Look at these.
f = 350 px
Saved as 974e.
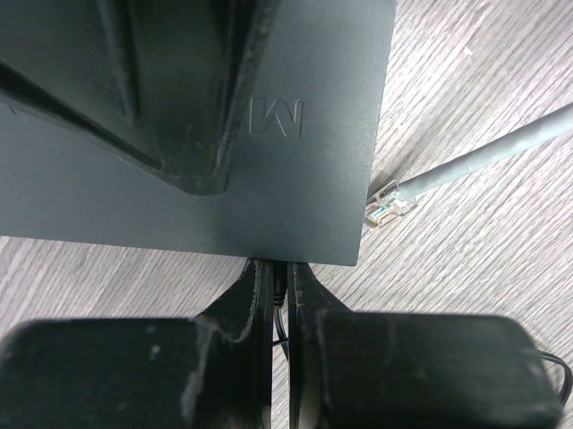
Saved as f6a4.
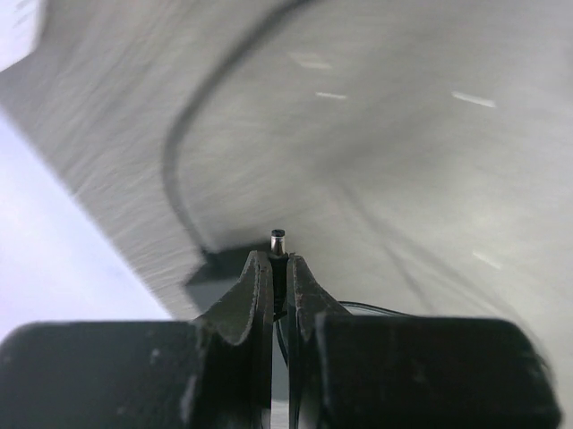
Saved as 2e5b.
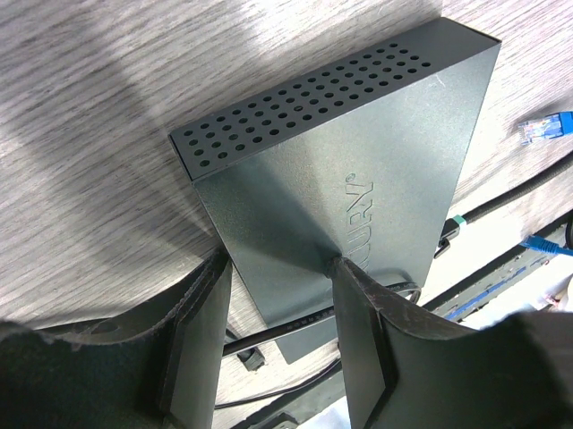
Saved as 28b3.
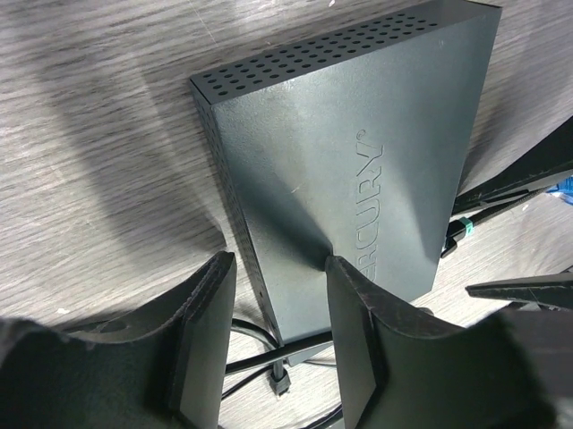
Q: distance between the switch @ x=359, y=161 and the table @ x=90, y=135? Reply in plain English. In the real scene, the switch @ x=359, y=161 and the table @ x=90, y=135 are separated by 8.6 cm, point to point.
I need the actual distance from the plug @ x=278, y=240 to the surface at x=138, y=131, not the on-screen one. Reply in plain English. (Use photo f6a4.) Measured point to point, the plug @ x=278, y=240 and the surface at x=138, y=131 are 13.6 cm apart.
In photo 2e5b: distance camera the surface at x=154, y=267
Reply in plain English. As far as I can tell, the surface at x=154, y=267 is 13.5 cm from the camera.
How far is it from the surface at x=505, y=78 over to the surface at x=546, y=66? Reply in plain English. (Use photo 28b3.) Between the surface at x=505, y=78 and the surface at x=546, y=66, the distance is 3.0 cm.
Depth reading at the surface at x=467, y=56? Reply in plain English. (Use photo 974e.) The z-distance from the camera to the surface at x=467, y=56 is 12.6 cm.
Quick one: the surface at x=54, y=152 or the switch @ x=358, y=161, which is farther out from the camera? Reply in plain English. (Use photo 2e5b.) When the switch @ x=358, y=161 and the surface at x=54, y=152 are compared by camera distance, the farther is the switch @ x=358, y=161.
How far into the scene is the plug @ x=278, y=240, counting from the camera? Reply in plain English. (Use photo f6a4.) The depth at the plug @ x=278, y=240 is 13.8 cm.
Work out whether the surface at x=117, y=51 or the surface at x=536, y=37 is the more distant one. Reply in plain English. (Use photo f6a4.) Between the surface at x=536, y=37 and the surface at x=117, y=51, the one that lies farther from the camera is the surface at x=117, y=51.
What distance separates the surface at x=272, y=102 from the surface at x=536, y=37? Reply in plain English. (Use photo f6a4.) The real-world distance between the surface at x=272, y=102 and the surface at x=536, y=37 is approximately 10.3 cm.
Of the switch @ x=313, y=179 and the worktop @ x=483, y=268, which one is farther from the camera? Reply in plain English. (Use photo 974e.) Measured from the camera, the farther of the worktop @ x=483, y=268 and the switch @ x=313, y=179 is the worktop.
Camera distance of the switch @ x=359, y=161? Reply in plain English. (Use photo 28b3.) The switch @ x=359, y=161 lies at roughly 12.3 cm from the camera.
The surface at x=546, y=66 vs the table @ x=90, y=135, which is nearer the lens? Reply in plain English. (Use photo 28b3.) Comparing the surface at x=546, y=66 with the table @ x=90, y=135, the nearer to the camera is the table @ x=90, y=135.
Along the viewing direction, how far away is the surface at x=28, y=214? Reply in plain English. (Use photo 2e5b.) The distance from the camera to the surface at x=28, y=214 comes out to 9.7 cm.
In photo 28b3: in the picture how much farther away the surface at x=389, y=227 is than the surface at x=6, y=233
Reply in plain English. The extra depth of the surface at x=389, y=227 over the surface at x=6, y=233 is 4.7 cm.
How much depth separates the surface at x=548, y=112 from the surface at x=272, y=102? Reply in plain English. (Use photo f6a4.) The extra depth of the surface at x=272, y=102 over the surface at x=548, y=112 is 4.6 cm.
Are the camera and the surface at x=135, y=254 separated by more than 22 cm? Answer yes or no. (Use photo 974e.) No.
